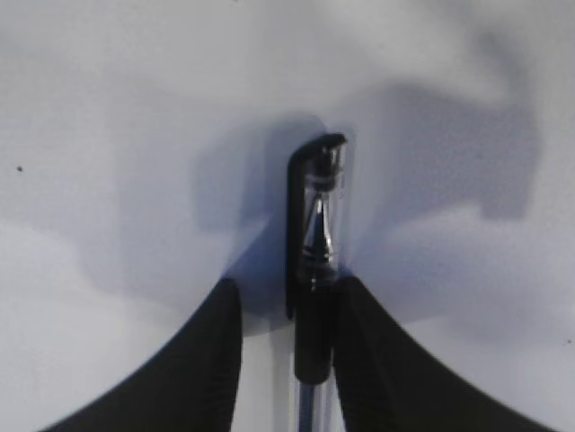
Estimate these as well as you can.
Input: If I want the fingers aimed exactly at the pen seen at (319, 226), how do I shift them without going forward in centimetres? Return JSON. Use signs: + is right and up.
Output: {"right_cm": 0.8, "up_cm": 2.4}
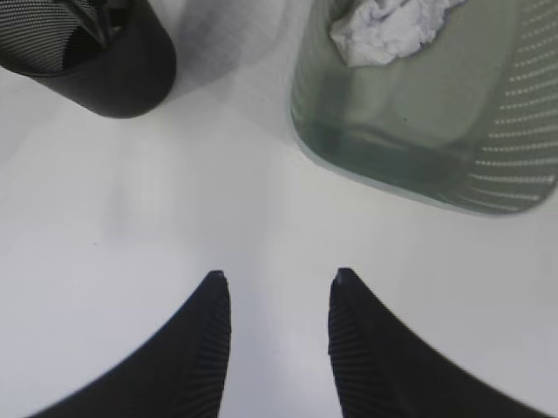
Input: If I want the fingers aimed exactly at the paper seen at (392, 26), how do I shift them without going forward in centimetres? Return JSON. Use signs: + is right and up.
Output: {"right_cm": 7.9, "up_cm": 5.6}
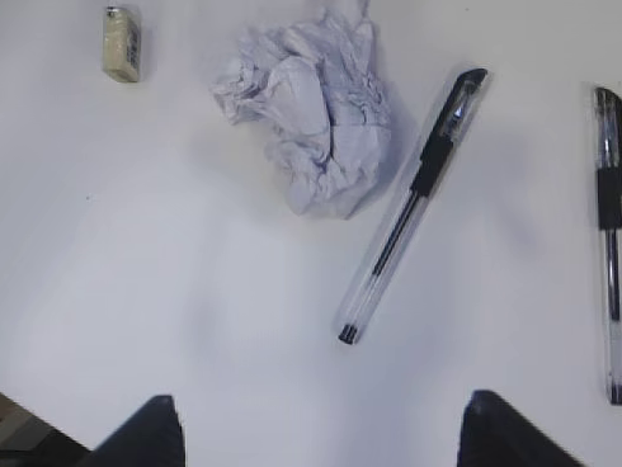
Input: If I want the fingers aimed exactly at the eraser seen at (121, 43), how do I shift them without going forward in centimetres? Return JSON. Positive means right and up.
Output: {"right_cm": -9.4, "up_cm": 5.1}
